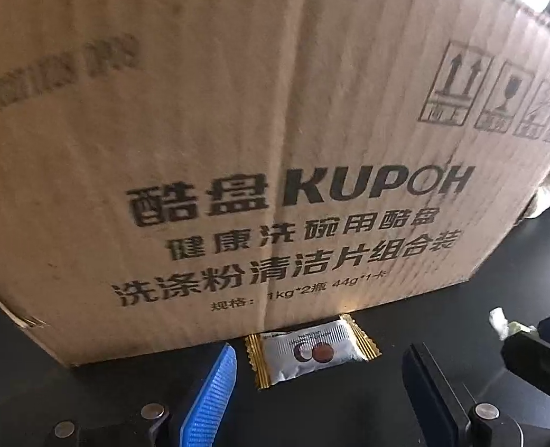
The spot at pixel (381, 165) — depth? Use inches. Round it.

3

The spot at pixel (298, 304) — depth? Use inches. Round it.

5

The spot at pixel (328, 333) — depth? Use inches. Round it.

5

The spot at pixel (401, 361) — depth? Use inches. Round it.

5

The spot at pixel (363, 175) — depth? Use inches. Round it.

3

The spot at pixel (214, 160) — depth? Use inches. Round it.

3

